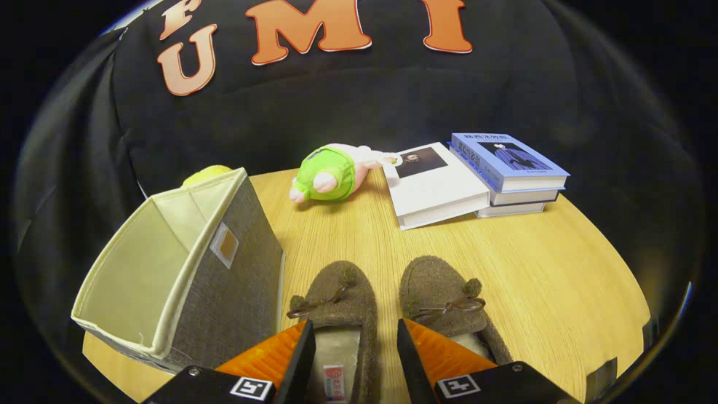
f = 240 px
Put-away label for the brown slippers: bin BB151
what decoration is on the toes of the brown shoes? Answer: a lace bow with fuzzy pom-poms
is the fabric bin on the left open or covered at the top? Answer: open at the top
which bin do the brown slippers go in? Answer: The brown slippers go in bin BB151.
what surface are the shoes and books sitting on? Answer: a light wood-grain tabletop
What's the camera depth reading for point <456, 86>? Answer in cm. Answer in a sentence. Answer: Point <456, 86> appears at a camera distance of 60.5 centimetres.
